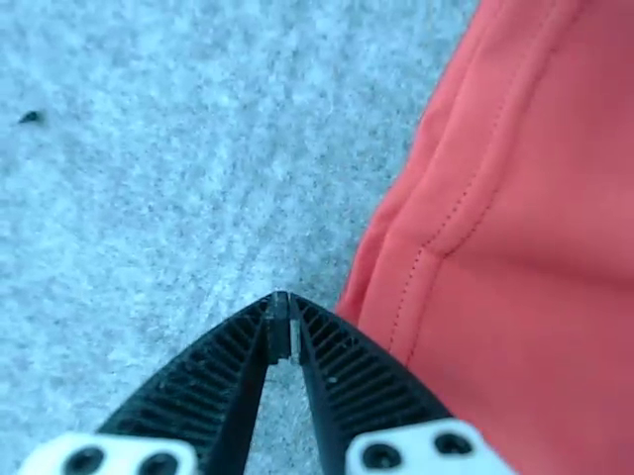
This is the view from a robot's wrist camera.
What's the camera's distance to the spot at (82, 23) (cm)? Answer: 12.3
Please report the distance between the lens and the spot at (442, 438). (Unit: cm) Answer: 7.7
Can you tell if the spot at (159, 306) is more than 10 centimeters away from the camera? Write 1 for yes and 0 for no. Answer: 1
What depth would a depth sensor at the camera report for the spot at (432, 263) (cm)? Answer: 12.8
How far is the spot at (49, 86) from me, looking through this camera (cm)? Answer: 12.6
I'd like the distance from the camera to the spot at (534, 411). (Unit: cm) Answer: 13.4
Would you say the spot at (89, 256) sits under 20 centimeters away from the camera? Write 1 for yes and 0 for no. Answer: 1
